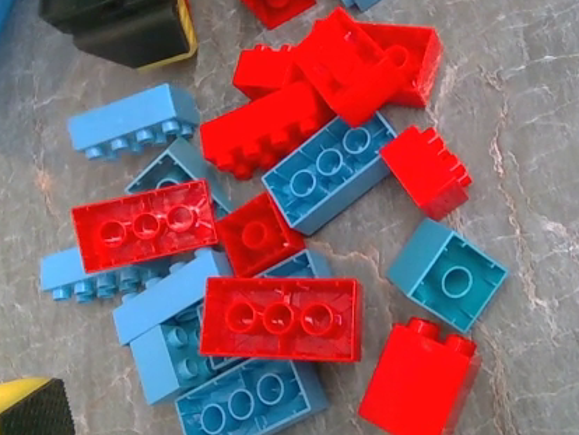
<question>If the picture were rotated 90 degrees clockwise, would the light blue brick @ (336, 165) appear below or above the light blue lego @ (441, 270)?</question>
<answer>above</answer>
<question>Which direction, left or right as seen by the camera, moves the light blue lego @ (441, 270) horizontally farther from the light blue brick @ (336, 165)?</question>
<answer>right</answer>
